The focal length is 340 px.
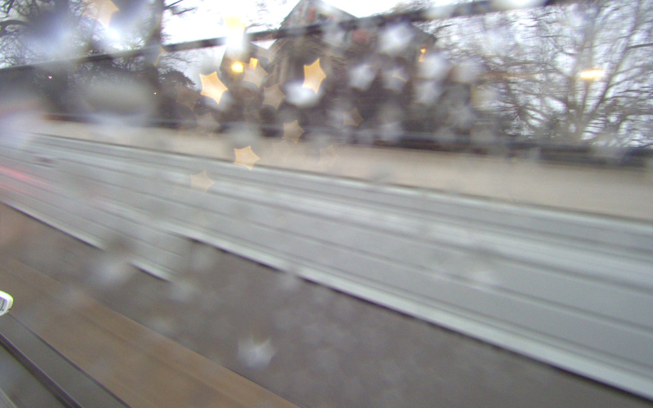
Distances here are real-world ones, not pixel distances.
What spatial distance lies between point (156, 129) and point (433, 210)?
321 centimetres

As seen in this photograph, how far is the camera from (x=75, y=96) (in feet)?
17.3

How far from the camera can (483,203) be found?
1979mm

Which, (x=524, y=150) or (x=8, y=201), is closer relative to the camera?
(x=8, y=201)

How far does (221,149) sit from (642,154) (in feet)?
43.2

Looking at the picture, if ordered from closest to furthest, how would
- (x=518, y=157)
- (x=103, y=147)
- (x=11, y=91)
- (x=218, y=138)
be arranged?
(x=103, y=147) < (x=11, y=91) < (x=518, y=157) < (x=218, y=138)

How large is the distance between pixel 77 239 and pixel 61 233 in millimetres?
503

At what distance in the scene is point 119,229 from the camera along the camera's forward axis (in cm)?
395

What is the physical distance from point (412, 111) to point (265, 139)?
10.7 m

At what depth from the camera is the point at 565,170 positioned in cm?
889

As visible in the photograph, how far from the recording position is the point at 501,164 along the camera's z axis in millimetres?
8233

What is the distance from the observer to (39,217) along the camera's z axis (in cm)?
518

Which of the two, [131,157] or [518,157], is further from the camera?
[518,157]

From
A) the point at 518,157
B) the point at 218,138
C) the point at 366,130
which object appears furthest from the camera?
the point at 218,138

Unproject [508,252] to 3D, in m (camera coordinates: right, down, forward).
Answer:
(1.02, 0.21, 1.90)

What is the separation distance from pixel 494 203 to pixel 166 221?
3.04 metres

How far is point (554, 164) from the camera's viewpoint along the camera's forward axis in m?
8.98

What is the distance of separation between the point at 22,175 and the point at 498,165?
9699 mm

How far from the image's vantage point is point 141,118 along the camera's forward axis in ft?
13.6

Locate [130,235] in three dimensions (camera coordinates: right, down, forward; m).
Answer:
(-2.23, 0.24, 3.78)

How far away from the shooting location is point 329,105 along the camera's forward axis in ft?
8.15

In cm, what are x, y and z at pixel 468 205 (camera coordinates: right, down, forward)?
(85, -5, 203)
